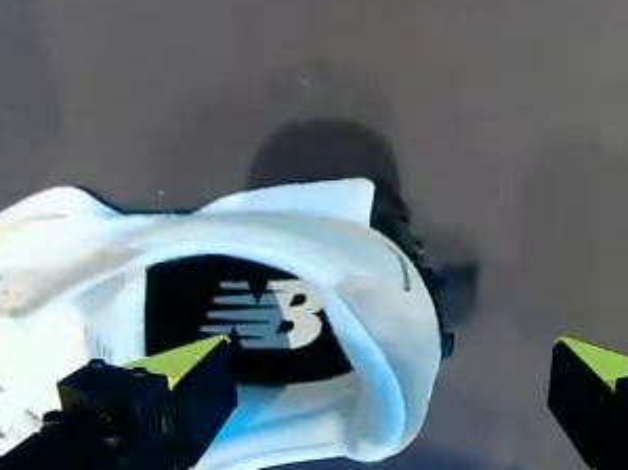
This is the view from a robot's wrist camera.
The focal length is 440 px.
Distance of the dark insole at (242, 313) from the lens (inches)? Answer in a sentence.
Looking through the camera, the dark insole at (242, 313) is about 6.8 inches away.
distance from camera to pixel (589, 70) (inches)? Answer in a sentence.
From where the picture was taken, pixel (589, 70) is about 7.5 inches away.
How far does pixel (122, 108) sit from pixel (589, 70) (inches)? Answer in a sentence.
A straight line from pixel (589, 70) to pixel (122, 108) would be 9.6 inches long.
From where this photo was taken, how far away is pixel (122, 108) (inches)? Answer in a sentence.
Looking through the camera, pixel (122, 108) is about 8.0 inches away.
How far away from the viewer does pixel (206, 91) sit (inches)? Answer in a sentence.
The distance from the camera to pixel (206, 91) is 7.9 inches.
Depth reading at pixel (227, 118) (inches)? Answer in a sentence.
Seen from the camera, pixel (227, 118) lies at a depth of 7.9 inches.
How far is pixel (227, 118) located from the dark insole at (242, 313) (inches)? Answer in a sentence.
Taking depth into account, pixel (227, 118) and the dark insole at (242, 313) are 3.6 inches apart.
